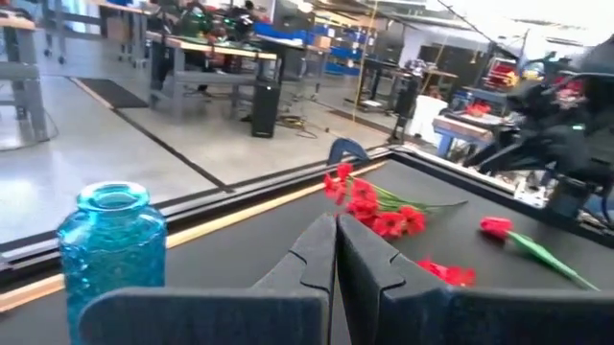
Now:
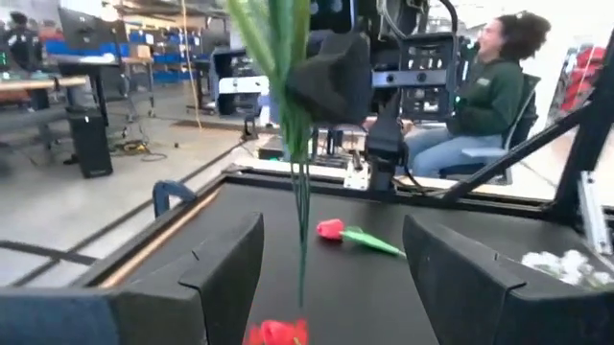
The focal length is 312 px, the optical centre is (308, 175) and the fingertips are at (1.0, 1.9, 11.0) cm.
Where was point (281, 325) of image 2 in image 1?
[446, 269]
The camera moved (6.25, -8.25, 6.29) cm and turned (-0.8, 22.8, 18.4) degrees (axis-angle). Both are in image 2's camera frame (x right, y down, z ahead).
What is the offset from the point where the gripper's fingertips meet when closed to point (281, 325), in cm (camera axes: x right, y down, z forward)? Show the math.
Match in image 1: (446, 269)
Lens distortion: small
With the camera's turn undone = (446, 269) rotated by (0.8, -22.8, -18.4) degrees = (334, 231)
Parallax in y = 231 - 325 = -94 px
Pixels from centre = 231 - 175 = 56 px
Depth = (focal length × move down - pixels from centre × move ahead) / parallax = (312 × (-8.25) - 56 × 6.29) / (-94) = (-2574 - 352.24) / (-94) = -2926.24 / (-94) = 31.1 cm
Right of the camera = (x - centre x) × depth / focal length = (281 - 308) × 31.1 / 312 = -2.7 cm
Down from the camera = (y - centre y) × depth / focal length = (325 - 175) × 31.1 / 312 = 15.0 cm
Offset = (right, down, depth) - fingertips = (-2.7, 15.0, 31.1) - (1.0, 1.9, 11.0) = (-3.7, 13.1, 20.1) cm
If I closed now, would that point be between the fingertips? no
